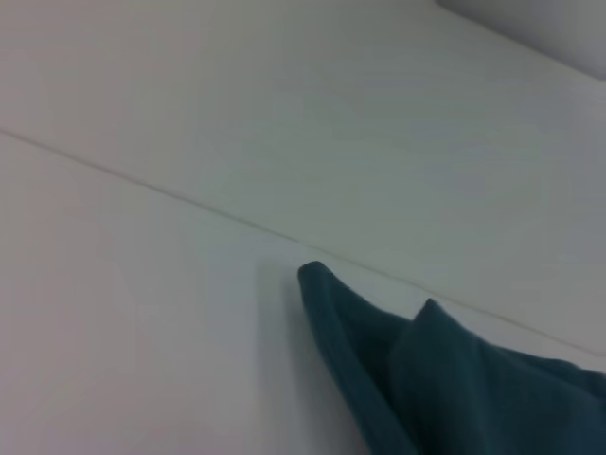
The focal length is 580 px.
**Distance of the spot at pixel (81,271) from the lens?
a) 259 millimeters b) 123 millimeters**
a

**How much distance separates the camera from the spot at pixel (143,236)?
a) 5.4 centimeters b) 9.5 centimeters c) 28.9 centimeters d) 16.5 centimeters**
c

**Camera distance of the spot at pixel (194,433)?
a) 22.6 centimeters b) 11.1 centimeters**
a

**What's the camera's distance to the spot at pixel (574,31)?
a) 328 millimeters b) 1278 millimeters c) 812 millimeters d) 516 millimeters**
c

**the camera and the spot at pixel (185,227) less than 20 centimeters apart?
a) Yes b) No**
b

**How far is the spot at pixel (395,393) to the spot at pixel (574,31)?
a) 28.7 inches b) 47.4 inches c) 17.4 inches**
a

